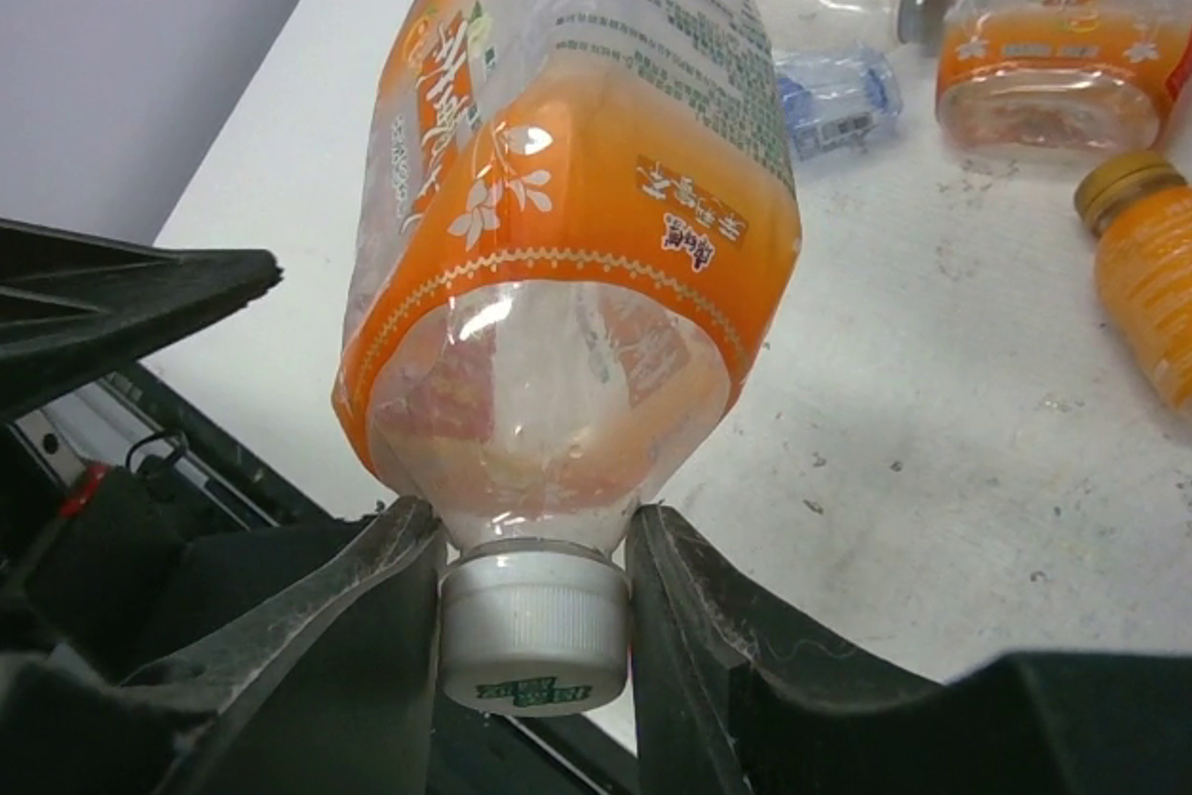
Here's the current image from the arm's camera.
### An arrow in the image starts at the white bottle cap located at column 537, row 594 and ends at the crushed blue-labelled bottle located at column 839, row 84. Ignoring vertical movement, which way does it point, left or right?
right

### Suppose the arm on whichever side of the frame is closer handles the crushed blue-labelled bottle located at column 839, row 84. Is that the right-side arm?
yes

### With fake shallow focus locked on the nearest part of the scene, which of the white bottle cap located at column 537, row 594 or the crushed blue-labelled bottle located at column 839, row 84 would look softer?
the crushed blue-labelled bottle

